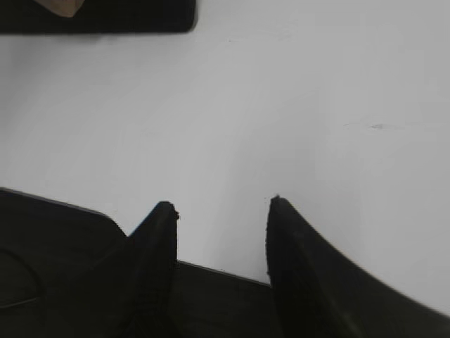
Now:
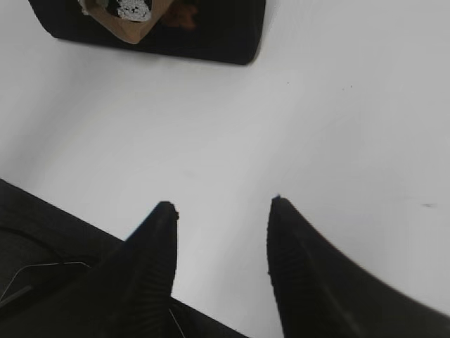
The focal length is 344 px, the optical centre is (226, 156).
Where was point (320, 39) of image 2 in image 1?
[254, 3]
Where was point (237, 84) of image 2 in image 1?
[181, 50]
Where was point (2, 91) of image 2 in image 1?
out of view
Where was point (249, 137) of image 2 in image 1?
[201, 96]
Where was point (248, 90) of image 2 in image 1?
[193, 54]
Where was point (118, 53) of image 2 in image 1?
[54, 36]
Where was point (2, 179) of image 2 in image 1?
out of view
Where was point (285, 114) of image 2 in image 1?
[232, 71]
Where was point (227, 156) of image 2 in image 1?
[181, 116]
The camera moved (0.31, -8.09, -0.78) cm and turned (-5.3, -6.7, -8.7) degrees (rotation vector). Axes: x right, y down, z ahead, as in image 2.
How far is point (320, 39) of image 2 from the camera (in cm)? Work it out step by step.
In image 1: (254, 3)
Lens distortion: small
With the camera's turn undone = (254, 3) rotated by (5.3, 6.7, 8.7) degrees = (324, -31)
Shift in y = -31 - 39 = -70 px
Pixels from centre = -31 - 156 = -187 px
Depth = (focal length * move down - pixels from centre * move ahead) / shift = (344 * (-8.09) - (-187) * (-0.78)) / (-70) = (-2782.96 - 145.86) / (-70) = -2928.82 / (-70) = 41.8 cm
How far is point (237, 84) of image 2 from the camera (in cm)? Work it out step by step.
In image 1: (181, 50)
Lens distortion: small
With the camera's turn undone = (181, 50) rotated by (5.3, 6.7, 8.7) degrees = (240, 12)
Shift in y = 12 - 84 = -72 px
Pixels from centre = 12 - 156 = -144 px
Depth = (focal length * move down - pixels from centre * move ahead) / shift = (344 * (-8.09) - (-144) * (-0.78)) / (-72) = (-2782.96 - 112.32) / (-72) = -2895.28 / (-72) = 40.2 cm
